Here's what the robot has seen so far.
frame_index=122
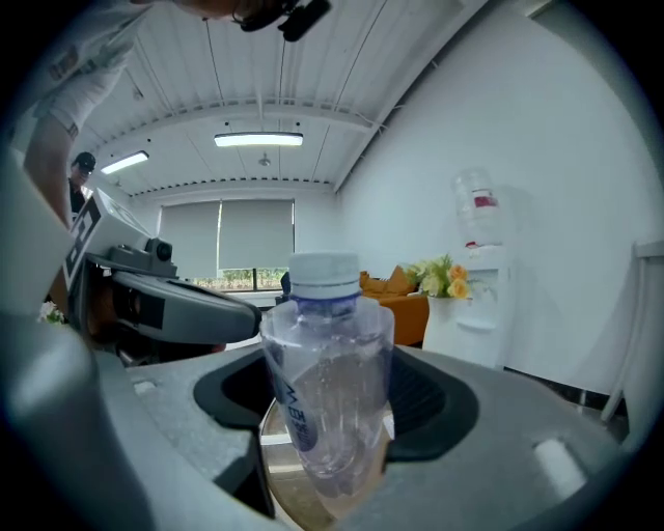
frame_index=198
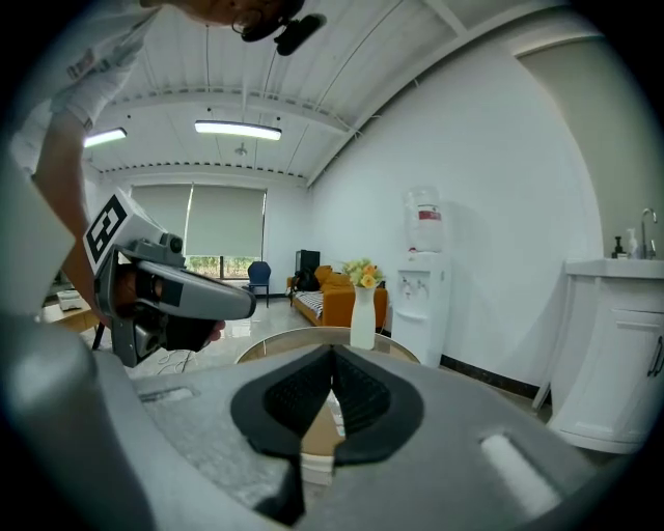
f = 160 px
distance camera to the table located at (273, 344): 0.6 meters
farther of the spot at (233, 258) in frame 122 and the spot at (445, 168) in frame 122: the spot at (233, 258) in frame 122
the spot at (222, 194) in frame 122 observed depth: 3.1 meters
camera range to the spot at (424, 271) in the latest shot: 0.9 meters
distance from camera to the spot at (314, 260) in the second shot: 3.2 meters
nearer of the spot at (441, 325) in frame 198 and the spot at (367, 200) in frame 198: the spot at (441, 325) in frame 198
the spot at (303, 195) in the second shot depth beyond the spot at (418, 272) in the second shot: 2.9 meters
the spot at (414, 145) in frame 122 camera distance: 1.3 meters
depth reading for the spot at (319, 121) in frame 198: 1.7 meters
